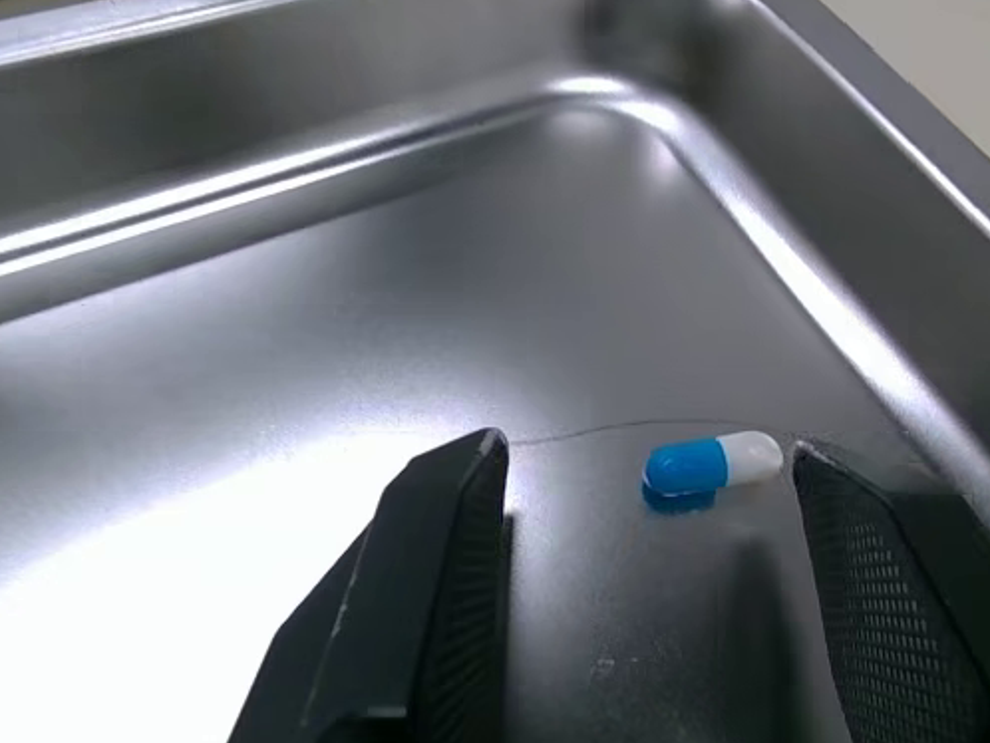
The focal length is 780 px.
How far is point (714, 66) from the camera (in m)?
0.141
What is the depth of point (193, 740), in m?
0.090
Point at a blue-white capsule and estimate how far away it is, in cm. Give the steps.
Location: (698, 467)
Endpoints: (645, 477), (780, 450)
Apparent size = sqrt((780 - 645)^2 + (477 - 450)^2) = 138 px
True size: about 2.1 cm
Depth = focal length * true size / apparent size = 780 * 2.1 / 138 = 11.9 cm
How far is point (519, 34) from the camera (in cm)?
14.2
